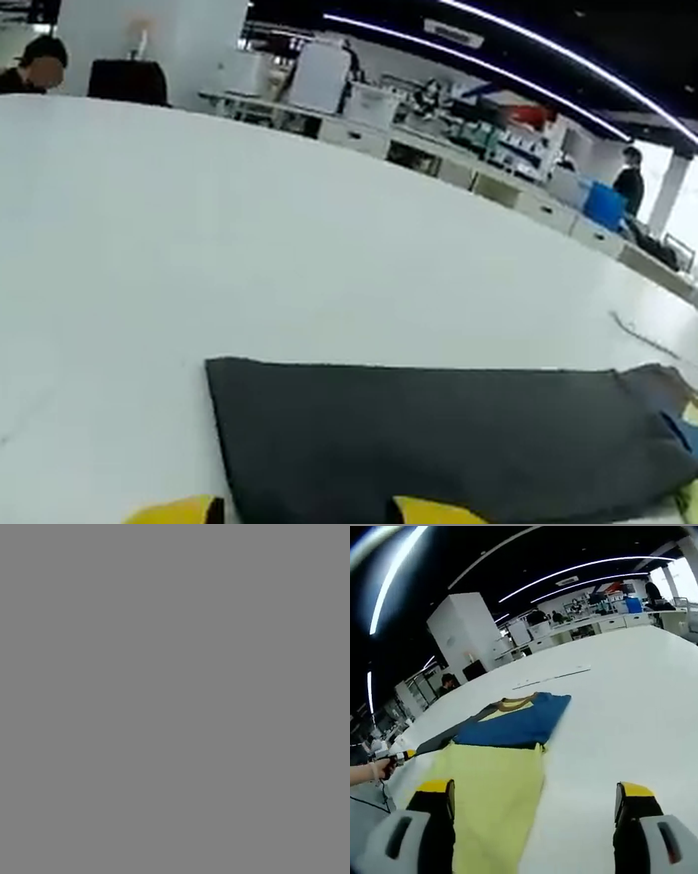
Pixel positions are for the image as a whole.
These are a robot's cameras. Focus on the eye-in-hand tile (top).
how much deeper in the frame is the point at (x=302, y=153) than the dark grey sleeve panel near (x=439, y=442)
[feet] A rough figure will do. Don't use digits.
Two feet.
Tell me the distance between the point at (x=302, y=153) and the dark grey sleeve panel near (x=439, y=442). [feet] A rough figure will do. Don't use digits.
Two feet.
Say how far the point at (x=441, y=119) is from the point at (x=451, y=102). [feet] A rough figure will do. Don't use digits.
One foot.
Depth reading at the point at (x=459, y=88), in feet? A rough figure will do. Don't use digits.
Nineteen feet.
